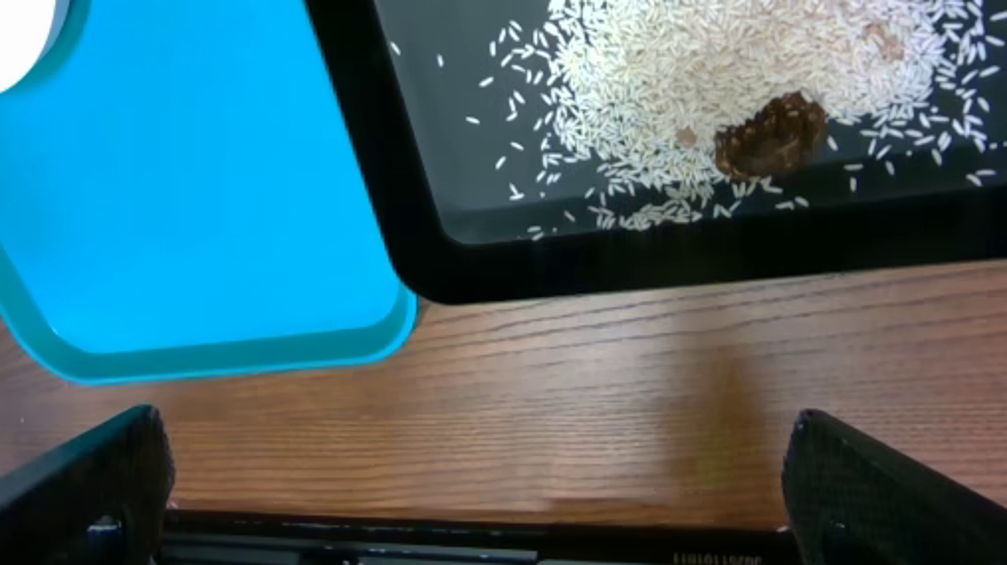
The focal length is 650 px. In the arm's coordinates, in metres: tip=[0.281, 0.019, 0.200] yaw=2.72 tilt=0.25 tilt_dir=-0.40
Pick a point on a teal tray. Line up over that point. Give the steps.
Teal tray: pixel (147, 189)
Going straight down, the gripper lands at: (594, 94)
Error right in the image ~ -0.245 m
Error up in the image ~ -0.073 m
Image right, in the arm's axes = (cos(yaw), sin(yaw)) = (cos(2.72), sin(2.72)) = (-0.912, 0.409)
Image up, in the arm's axes = (-sin(yaw), cos(yaw)) = (-0.409, -0.912)
Move = error right * image right + error up * image up = -0.245 * (-0.912, 0.409) + (-0.073) * (-0.409, -0.912) = (0.253, -0.034) m
Target = tip + move = (0.281, 0.019) + (0.253, -0.034) = (0.534, -0.015) m
Length of the move = sqrt(0.253**2 + (-0.034)**2) = 0.255 m
Lined up to begin with (within 0.02 m)? 0.255 >= 0.02, so no
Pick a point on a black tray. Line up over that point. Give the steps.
Black tray: pixel (443, 207)
Going straight down, the gripper lands at: (594, 94)
Error right in the image ~ -0.069 m
Error up in the image ~ -0.062 m
Image right, in the arm's axes = (cos(yaw), sin(yaw)) = (cos(2.72), sin(2.72)) = (-0.912, 0.409)
Image up, in the arm's axes = (-sin(yaw), cos(yaw)) = (-0.409, -0.912)
Move = error right * image right + error up * image up = -0.069 * (-0.912, 0.409) + (-0.062) * (-0.409, -0.912) = (0.088, 0.028) m
Target = tip + move = (0.281, 0.019) + (0.088, 0.028) = (0.369, 0.047) m
Length of the move = sqrt(0.088**2 + 0.028**2) = 0.092 m
Lined up to begin with (within 0.02 m)? 0.092 >= 0.02, so no
